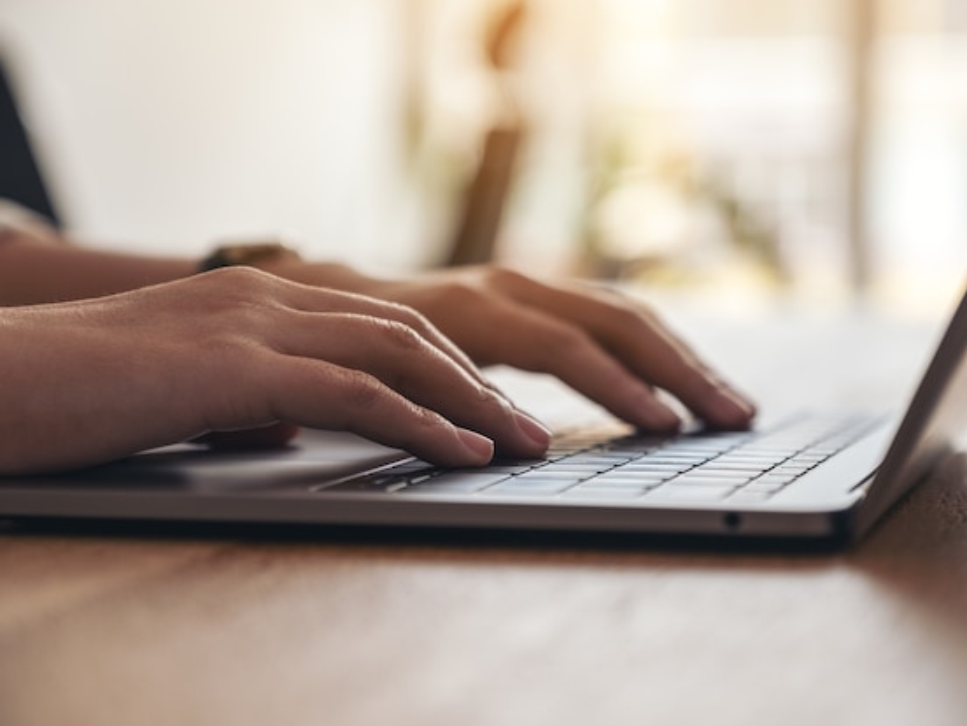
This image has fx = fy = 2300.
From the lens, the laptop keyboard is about 63.6 centimeters away.
